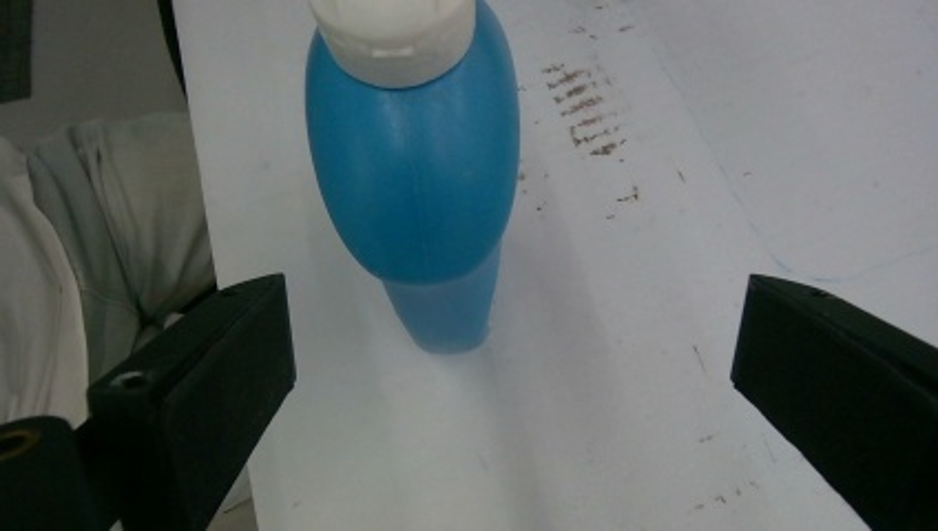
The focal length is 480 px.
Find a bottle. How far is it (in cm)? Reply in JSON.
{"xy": [412, 94], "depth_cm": 10.1}
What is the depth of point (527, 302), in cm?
26.4
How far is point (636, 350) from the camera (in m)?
0.255
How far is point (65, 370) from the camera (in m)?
0.344
